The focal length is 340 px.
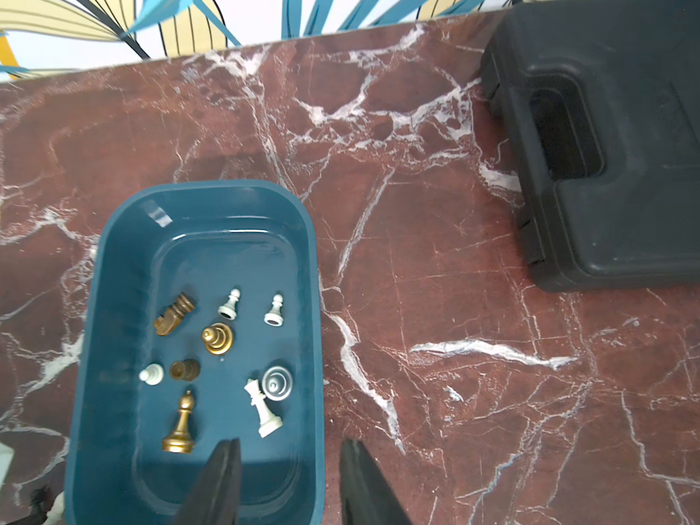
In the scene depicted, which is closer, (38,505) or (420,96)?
(38,505)

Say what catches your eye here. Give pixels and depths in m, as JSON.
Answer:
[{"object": "hard case", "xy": [656, 170], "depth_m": 0.294}, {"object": "storage box", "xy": [102, 288], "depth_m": 0.229}]

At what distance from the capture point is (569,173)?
1.080 feet

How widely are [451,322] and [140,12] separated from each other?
427 millimetres

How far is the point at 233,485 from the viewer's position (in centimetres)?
8.2

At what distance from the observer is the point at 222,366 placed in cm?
27.9

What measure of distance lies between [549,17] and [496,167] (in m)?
0.117

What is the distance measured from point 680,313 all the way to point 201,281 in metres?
0.404

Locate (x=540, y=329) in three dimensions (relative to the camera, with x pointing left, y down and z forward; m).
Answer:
(-0.154, 0.052, 0.323)

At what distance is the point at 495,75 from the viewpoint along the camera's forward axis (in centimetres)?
34.8

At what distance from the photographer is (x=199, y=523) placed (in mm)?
61

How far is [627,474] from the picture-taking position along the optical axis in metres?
0.301

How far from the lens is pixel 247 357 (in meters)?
0.283

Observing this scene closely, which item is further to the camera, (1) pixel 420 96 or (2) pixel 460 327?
(1) pixel 420 96

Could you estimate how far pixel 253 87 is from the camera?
14.12 inches

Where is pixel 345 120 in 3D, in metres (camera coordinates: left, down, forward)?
(0.008, -0.136, 0.359)

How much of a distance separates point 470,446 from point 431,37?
14.81 inches
